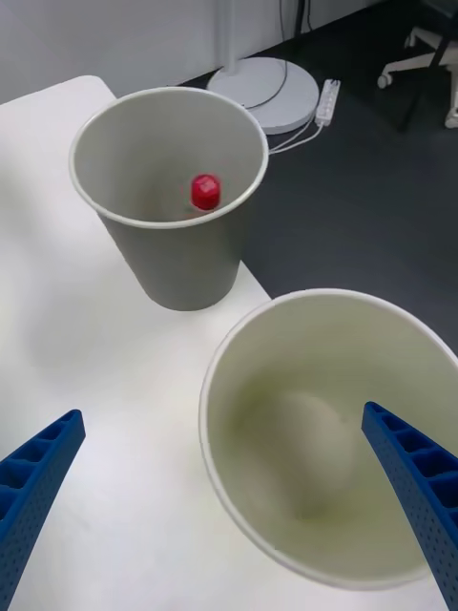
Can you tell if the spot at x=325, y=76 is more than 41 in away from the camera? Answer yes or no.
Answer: yes
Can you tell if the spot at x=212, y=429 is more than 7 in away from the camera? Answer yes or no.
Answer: yes
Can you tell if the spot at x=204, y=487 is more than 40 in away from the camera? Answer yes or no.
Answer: no
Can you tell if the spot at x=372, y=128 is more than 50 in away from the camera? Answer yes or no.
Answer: yes
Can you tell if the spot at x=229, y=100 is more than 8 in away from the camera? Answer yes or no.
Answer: yes
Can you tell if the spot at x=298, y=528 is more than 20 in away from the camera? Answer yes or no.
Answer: no
